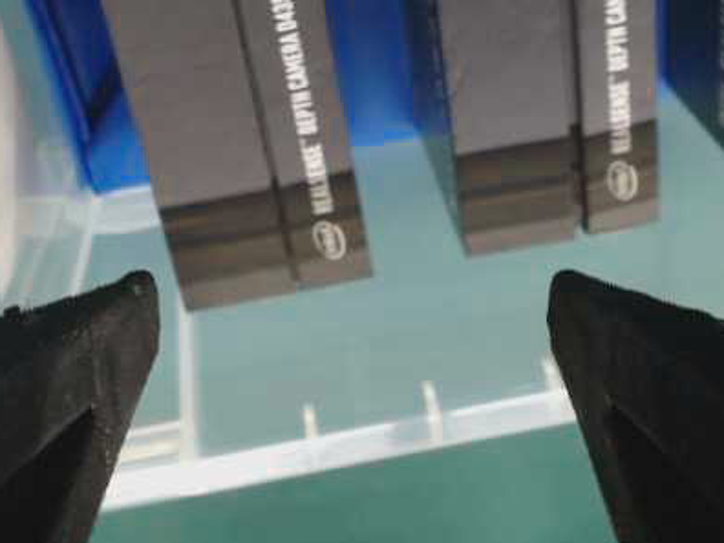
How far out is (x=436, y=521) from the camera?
51.0cm

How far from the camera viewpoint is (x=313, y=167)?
0.301 meters

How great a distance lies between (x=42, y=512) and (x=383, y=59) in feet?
0.895

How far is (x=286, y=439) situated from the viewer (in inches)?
11.18

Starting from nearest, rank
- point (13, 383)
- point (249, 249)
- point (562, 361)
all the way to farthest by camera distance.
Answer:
point (13, 383) < point (562, 361) < point (249, 249)

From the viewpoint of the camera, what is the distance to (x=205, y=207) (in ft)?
0.991

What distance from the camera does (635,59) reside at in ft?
0.969

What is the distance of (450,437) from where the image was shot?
0.286 metres

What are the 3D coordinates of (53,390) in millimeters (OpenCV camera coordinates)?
(-33, 13, 124)

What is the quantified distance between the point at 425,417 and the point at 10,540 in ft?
0.537

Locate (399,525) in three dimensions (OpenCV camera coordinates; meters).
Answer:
(0.016, 0.110, 0.508)

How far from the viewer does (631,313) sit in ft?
0.454

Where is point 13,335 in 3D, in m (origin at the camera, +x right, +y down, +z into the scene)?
(-0.039, 0.007, 0.128)

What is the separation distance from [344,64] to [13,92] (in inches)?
4.49

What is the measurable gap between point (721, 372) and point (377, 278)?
8.71 inches

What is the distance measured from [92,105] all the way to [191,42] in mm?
102

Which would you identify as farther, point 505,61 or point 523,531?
point 523,531

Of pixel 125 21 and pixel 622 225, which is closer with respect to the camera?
pixel 125 21

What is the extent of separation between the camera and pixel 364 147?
1.315ft

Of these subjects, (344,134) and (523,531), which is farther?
(523,531)

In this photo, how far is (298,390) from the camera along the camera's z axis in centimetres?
29.9

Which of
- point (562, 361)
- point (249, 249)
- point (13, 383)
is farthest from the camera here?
point (249, 249)

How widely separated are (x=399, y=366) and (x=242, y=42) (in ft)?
0.299
